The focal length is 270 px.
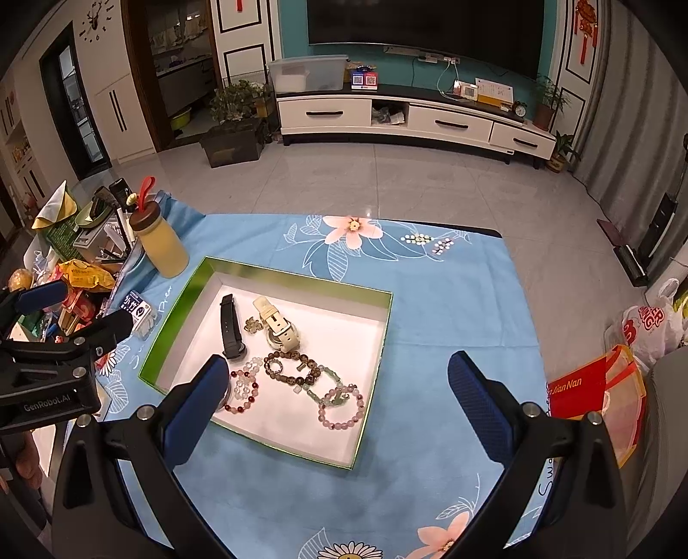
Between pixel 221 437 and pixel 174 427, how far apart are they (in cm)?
27.4

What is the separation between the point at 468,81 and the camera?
1.338m

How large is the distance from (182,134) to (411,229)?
9.394 feet

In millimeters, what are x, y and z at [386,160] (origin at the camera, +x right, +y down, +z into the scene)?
(285, -737, 1508)

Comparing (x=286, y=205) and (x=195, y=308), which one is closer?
(x=195, y=308)

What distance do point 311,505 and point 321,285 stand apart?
0.275 meters

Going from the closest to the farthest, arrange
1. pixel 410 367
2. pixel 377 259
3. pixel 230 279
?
pixel 410 367, pixel 230 279, pixel 377 259

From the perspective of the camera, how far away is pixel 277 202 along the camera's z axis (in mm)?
1276

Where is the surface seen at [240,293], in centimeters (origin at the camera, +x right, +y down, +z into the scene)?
(-15.8, 2.1, 39.9)

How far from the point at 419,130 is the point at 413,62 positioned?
55.0 cm

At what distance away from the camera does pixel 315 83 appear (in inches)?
51.24

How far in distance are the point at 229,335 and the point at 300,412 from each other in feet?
0.446

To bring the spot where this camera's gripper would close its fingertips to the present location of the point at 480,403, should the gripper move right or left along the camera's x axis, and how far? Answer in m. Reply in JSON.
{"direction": "right", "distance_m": 0.050}

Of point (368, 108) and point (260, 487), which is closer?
point (260, 487)

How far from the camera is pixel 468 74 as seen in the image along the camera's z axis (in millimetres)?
1297

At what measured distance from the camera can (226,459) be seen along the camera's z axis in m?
0.250

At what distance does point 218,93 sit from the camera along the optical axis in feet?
4.738

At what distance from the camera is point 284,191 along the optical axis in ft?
4.371

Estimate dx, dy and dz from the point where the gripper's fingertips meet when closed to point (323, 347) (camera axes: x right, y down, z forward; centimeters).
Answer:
(-2.3, 5.3, 21.6)

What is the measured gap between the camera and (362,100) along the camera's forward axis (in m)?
1.355

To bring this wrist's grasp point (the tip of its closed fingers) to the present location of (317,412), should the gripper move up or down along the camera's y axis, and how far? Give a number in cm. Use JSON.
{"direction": "down", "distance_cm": 12.3}

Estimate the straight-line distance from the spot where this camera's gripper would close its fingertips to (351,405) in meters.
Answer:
0.202

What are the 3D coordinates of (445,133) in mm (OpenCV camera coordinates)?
(702, -974, 1472)

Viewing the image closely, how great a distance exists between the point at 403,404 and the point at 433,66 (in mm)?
2017

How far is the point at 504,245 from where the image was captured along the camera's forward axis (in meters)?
0.454

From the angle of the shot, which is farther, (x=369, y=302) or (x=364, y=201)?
(x=364, y=201)

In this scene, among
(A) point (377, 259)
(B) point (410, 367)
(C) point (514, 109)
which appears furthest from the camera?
(C) point (514, 109)
